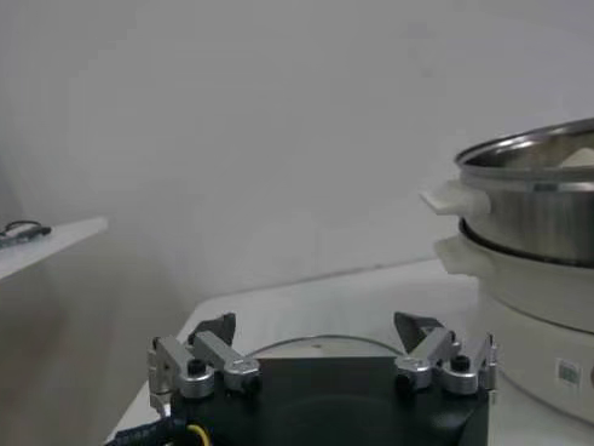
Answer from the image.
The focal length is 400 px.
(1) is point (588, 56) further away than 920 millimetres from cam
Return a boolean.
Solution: false
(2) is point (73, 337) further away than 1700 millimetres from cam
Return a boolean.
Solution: false
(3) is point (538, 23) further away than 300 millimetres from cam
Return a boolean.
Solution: true
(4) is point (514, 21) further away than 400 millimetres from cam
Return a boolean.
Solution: true
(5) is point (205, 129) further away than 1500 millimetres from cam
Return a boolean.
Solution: false
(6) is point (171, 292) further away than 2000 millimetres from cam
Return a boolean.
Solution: false
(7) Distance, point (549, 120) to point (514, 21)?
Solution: From point (549, 120) to point (514, 21) it is 173 millimetres.
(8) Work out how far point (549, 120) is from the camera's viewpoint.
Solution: Looking through the camera, point (549, 120) is about 672 millimetres away.
